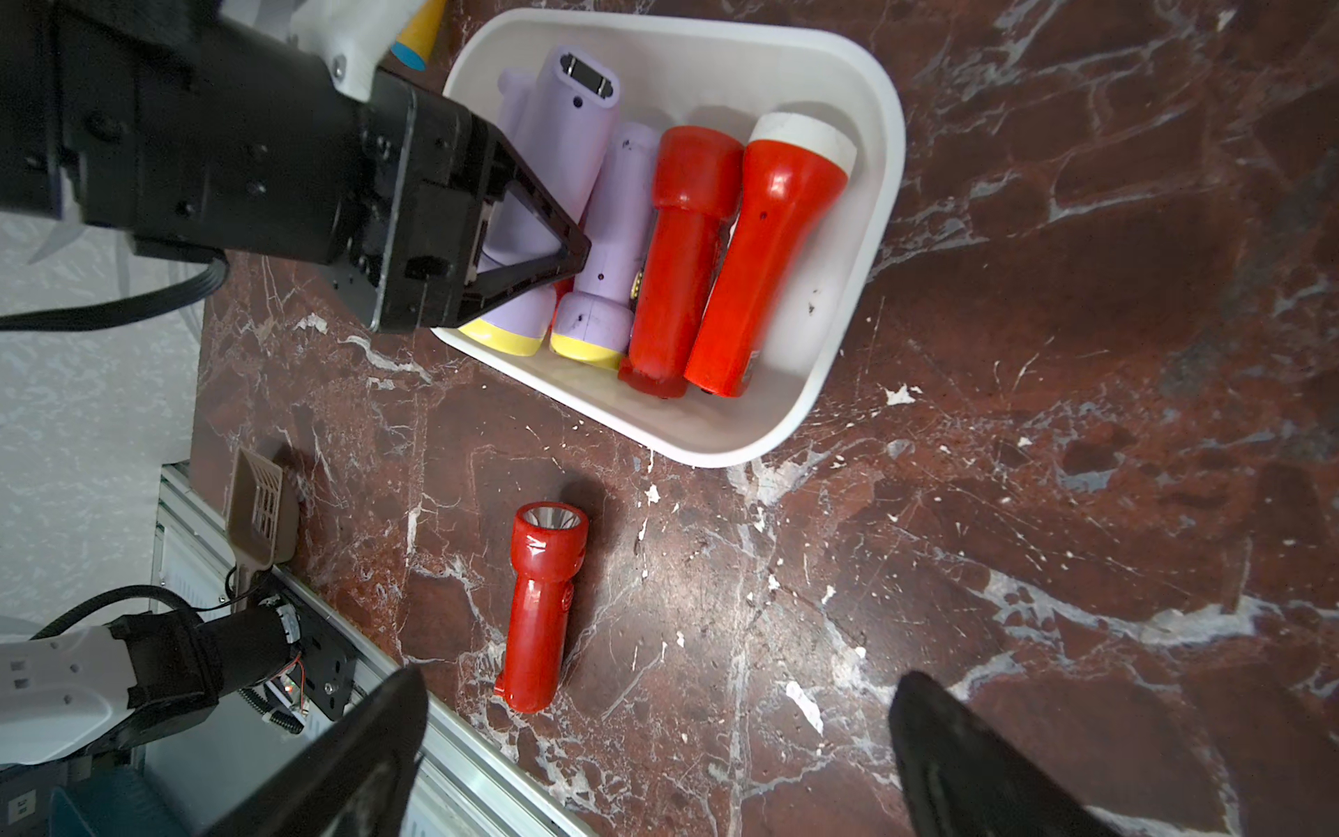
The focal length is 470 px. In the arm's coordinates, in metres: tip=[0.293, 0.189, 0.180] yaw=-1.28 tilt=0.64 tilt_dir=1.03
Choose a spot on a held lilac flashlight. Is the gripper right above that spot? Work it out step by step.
Held lilac flashlight: at (564, 116)
Going straight down, the gripper lands at: (803, 522)
Gap right in the picture ≈ -0.083 m
Gap up in the picture ≈ 0.171 m
Picture right, in the arm's axes = (cos(yaw), sin(yaw)) = (cos(-1.28), sin(-1.28)) = (0.287, -0.958)
Picture up, in the arm's axes = (-sin(yaw), cos(yaw)) = (0.958, 0.287)
Move = gap right × picture right + gap up × picture up = -0.083 × (0.287, -0.958) + 0.171 × (0.958, 0.287) = (0.140, 0.129) m
New position = tip + move = (0.293, 0.189) + (0.140, 0.129) = (0.433, 0.318) m
Distance to move = √(0.140² + 0.129²) = 0.190 m
Lined up (within 0.02 m)? 0.190 ≥ 0.02, so no
